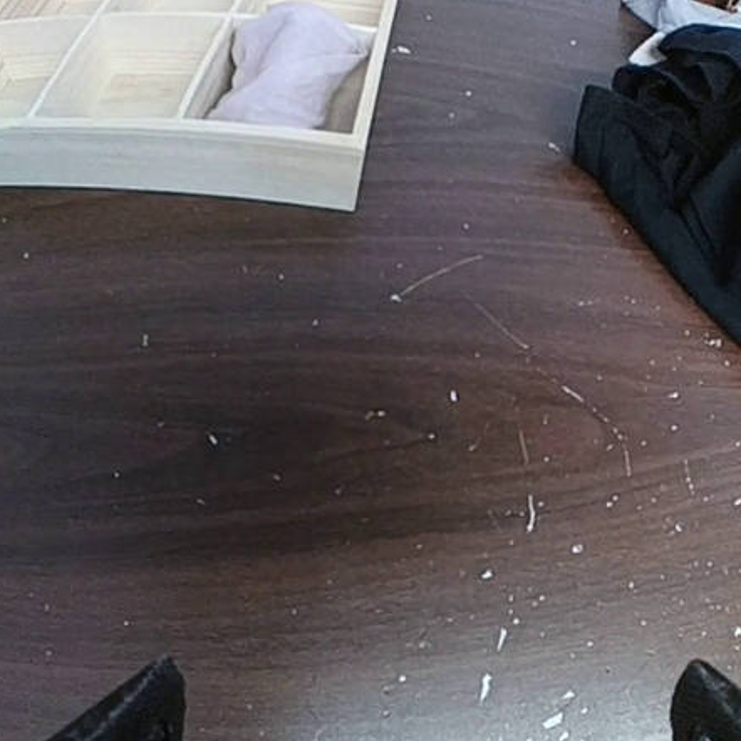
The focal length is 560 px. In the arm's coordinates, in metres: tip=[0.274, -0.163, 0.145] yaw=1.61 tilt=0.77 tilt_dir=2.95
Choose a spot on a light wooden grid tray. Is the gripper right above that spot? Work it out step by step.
Light wooden grid tray: pixel (57, 91)
Going straight down, the gripper lands at: (362, 640)
Gap right in the image ≈ -0.174 m
Gap up in the image ≈ 0.246 m
Image right, in the arm's axes = (cos(yaw), sin(yaw)) = (cos(1.61), sin(1.61)) = (-0.039, 0.999)
Image up, in the arm's axes = (-sin(yaw), cos(yaw)) = (-0.999, -0.039)
Move = gap right × image right + gap up × image up = -0.174 × (-0.039, 0.999) + 0.246 × (-0.999, -0.039) = (-0.239, -0.183) m
Goal = tip + move = (0.274, -0.163) + (-0.239, -0.183) = (0.035, -0.346) m
Distance to move = √((-0.239)² + (-0.183)²) = 0.301 m
Lined up (within 0.02 m)? 0.301 ≥ 0.02, so no
